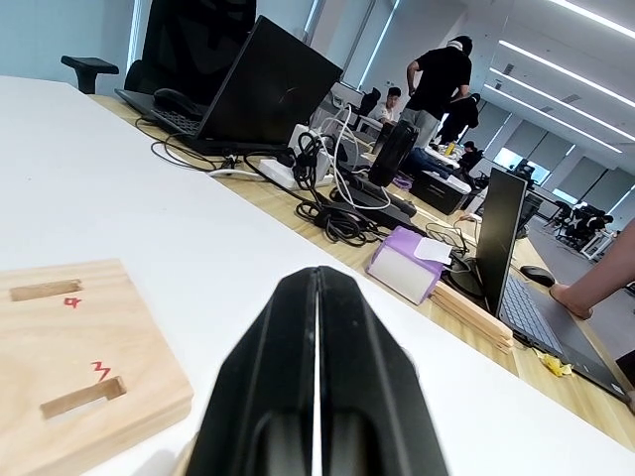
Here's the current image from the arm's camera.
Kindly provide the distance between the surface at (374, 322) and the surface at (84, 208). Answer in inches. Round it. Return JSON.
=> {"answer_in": 14}
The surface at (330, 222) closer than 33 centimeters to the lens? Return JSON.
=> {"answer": false}
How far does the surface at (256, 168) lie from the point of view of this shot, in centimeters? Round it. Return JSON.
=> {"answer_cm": 64}
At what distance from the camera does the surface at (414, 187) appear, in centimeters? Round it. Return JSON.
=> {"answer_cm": 117}
